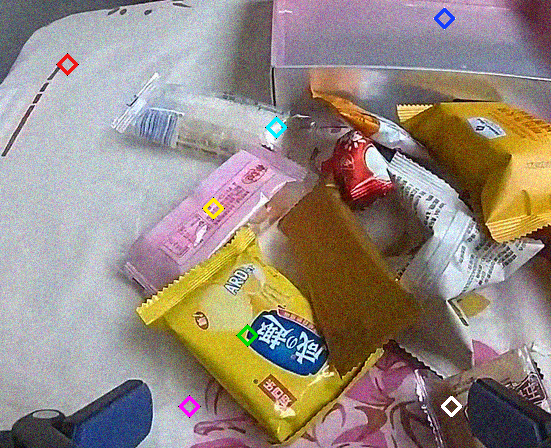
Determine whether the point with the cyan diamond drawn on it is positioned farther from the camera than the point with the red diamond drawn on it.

nope

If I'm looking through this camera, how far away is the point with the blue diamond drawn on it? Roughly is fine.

39 cm

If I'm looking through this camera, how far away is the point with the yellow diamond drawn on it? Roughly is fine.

24 cm

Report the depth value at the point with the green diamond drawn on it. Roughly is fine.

20 cm

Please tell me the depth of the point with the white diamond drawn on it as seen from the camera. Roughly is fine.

19 cm

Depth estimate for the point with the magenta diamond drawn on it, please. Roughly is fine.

20 cm

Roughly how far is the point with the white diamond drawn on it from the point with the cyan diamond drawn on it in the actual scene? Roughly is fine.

18 cm

